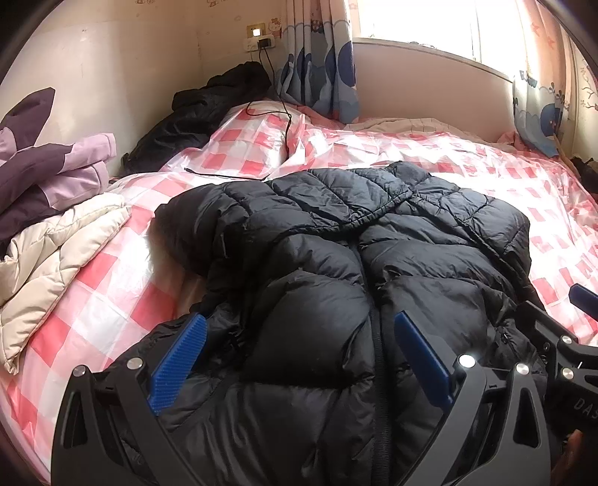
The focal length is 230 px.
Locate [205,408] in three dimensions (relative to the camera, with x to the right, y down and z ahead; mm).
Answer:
(-90, 148, 165)

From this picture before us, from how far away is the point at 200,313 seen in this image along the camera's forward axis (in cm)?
24.2

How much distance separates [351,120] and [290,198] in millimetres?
758

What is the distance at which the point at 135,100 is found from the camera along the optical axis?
0.497m

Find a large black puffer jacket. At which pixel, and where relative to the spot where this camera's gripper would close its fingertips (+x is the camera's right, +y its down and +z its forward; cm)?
[336,262], offset (4.0, -2.3, 11.7)

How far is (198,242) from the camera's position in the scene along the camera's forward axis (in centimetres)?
25.8

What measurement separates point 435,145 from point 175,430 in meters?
0.953

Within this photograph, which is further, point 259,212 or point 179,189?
point 179,189

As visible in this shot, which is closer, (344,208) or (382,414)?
(382,414)

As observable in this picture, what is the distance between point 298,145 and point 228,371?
622 mm

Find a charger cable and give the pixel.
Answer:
(286,131)

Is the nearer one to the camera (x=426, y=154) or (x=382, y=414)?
(x=382, y=414)

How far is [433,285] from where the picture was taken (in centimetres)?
19.4

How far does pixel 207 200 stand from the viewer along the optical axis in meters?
0.292

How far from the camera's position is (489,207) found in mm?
324

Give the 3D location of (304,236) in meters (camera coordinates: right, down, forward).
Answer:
(0.004, -0.017, 0.266)

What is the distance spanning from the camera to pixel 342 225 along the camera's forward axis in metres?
0.340

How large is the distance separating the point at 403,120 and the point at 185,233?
972mm

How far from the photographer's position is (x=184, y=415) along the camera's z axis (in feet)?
0.497
